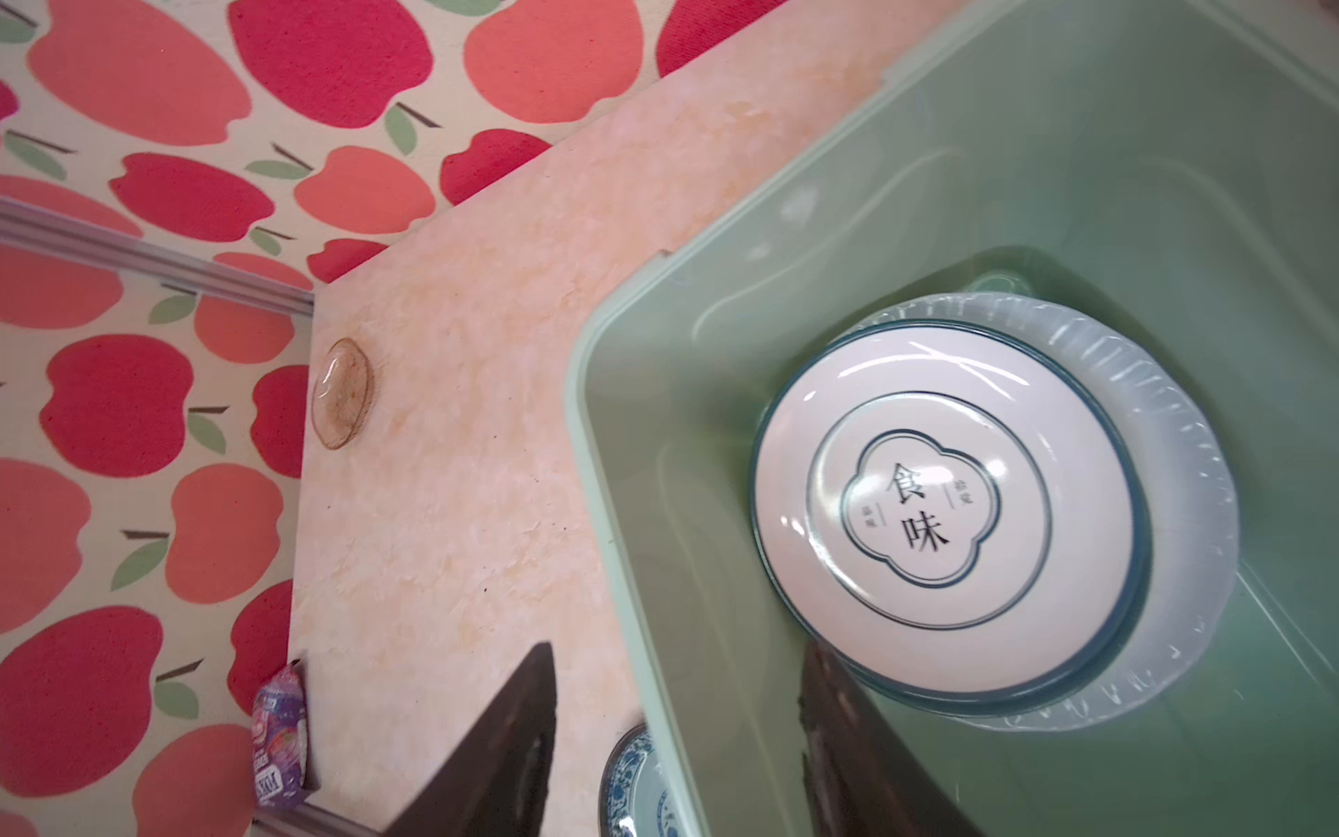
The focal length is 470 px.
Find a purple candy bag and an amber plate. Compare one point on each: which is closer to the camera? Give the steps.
Purple candy bag: at (283, 745), depth ≈ 61.6 cm
Amber plate: at (342, 394), depth ≈ 69.6 cm
Depths: 61.6 < 69.6
Closer to the camera: purple candy bag
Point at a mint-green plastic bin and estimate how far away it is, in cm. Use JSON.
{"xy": [602, 435], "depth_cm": 20.7}
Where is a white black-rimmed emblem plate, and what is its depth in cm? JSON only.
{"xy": [935, 508], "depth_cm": 24.2}
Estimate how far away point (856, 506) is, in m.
0.263
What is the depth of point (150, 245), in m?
0.650
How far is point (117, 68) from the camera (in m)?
0.424
